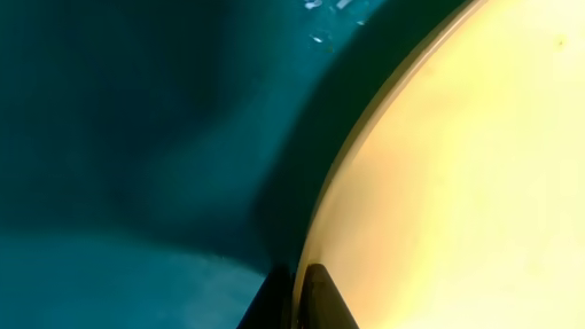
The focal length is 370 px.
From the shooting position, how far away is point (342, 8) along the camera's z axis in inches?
2.97

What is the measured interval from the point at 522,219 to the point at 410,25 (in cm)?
7.1

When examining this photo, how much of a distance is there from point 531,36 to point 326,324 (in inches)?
3.20

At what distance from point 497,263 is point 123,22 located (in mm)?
122

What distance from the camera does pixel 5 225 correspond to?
8.4 centimetres

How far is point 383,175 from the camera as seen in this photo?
0.095 metres

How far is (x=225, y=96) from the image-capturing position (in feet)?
0.260

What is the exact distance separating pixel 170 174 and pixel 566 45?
10.1cm

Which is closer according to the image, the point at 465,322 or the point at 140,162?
the point at 140,162

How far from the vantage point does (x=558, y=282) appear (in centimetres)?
12.6

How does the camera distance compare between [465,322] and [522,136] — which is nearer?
[522,136]

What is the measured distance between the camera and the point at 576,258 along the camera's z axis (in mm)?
123

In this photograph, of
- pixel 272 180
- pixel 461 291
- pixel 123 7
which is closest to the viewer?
pixel 123 7

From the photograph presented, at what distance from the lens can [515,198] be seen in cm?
10.8

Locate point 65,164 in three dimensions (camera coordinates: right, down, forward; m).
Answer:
(-0.048, 0.000, 0.080)

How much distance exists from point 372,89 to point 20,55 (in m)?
0.072

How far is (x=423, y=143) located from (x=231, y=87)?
0.050 meters

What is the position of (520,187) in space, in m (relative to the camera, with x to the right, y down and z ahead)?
(0.066, 0.007, 0.106)

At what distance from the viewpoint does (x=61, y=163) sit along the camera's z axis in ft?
0.261

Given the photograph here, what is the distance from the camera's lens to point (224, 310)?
104mm

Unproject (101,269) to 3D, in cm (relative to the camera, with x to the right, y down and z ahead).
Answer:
(-4.7, 2.6, 9.3)

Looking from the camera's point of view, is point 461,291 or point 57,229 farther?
point 461,291

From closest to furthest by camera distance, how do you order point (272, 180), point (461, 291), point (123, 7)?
point (123, 7) → point (272, 180) → point (461, 291)
